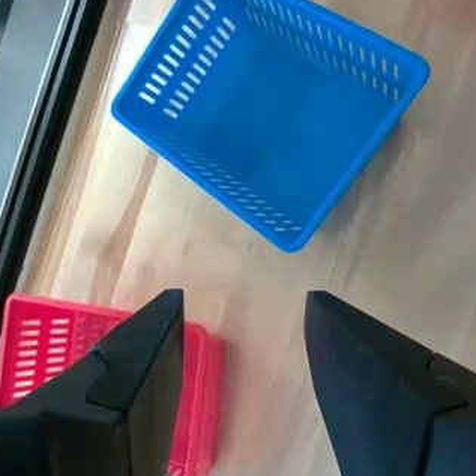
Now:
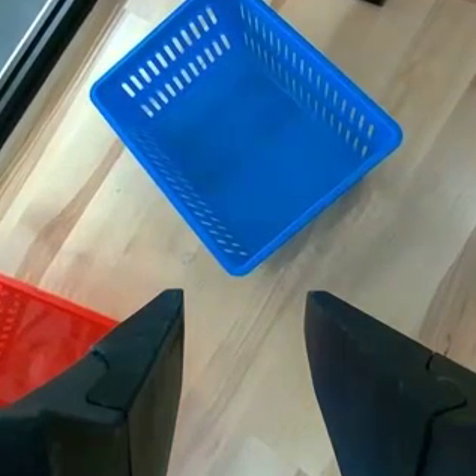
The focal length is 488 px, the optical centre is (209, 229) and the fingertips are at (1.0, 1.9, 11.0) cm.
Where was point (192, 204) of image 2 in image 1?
[233, 192]
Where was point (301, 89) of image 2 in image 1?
[315, 49]
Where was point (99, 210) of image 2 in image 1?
[150, 220]
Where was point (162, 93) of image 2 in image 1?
[181, 92]
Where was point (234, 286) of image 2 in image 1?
[295, 261]
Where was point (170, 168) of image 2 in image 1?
[205, 163]
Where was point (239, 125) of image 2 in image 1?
[263, 102]
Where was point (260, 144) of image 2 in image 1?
[288, 116]
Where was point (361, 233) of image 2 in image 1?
[413, 178]
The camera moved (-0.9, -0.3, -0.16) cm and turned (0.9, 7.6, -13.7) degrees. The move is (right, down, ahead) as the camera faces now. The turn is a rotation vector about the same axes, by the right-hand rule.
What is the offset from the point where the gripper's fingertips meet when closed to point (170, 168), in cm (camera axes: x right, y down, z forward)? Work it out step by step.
In image 1: (205, 163)
Lens distortion: small
With the camera's turn undone = (205, 163) rotated by (-0.9, -7.6, 13.7) degrees = (156, 163)
Disparity in x = 156 − 170 = -14 px
Pixels from centre = 156 − 209 = -53 px
Depth = (focal length × move right − pixels from centre × move ahead) ÷ disparity = (488 × (-0.9) − (-53) × (-0.16)) ÷ (-14) = (-439.2 − 8.48) ÷ (-14) = -447.68 ÷ (-14) = 32.0 cm
Right of the camera = (x − centre x) × depth ÷ focal length = (170 − 209) × 32.0 ÷ 488 = -2.6 cm
Down from the camera = (y − centre y) × depth ÷ focal length = (168 − 229) × 32.0 ÷ 488 = -4.0 cm
Offset = (right, down, depth) − fingertips = (-2.6, -4.0, 32.0) − (1.0, 1.9, 11.0) = (-3.6, -5.9, 21.0) cm
Between the fingers? no
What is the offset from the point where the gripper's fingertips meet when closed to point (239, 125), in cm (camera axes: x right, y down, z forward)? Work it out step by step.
In image 1: (263, 102)
Lens distortion: small
With the camera's turn undone = (263, 102) rotated by (-0.9, -7.6, 13.7) degrees = (226, 120)
Disparity in x = 226 − 239 = -13 px
Pixels from centre = 226 − 209 = 17 px
Depth = (focal length × move right − pixels from centre × move ahead) ÷ disparity = (488 × (-0.9) − 17 × (-0.16)) ÷ (-13) = (-439.2 − (-2.72)) ÷ (-13) = -436.48 ÷ (-13) = 33.6 cm
Right of the camera = (x − centre x) × depth ÷ focal length = (239 − 209) × 33.6 ÷ 488 = 2.1 cm
Down from the camera = (y − centre y) × depth ÷ focal length = (125 − 229) × 33.6 ÷ 488 = -7.2 cm
Offset = (right, down, depth) − fingertips = (2.1, -7.2, 33.6) − (1.0, 1.9, 11.0) = (1.1, -9.1, 22.6) cm
Between the fingers? no
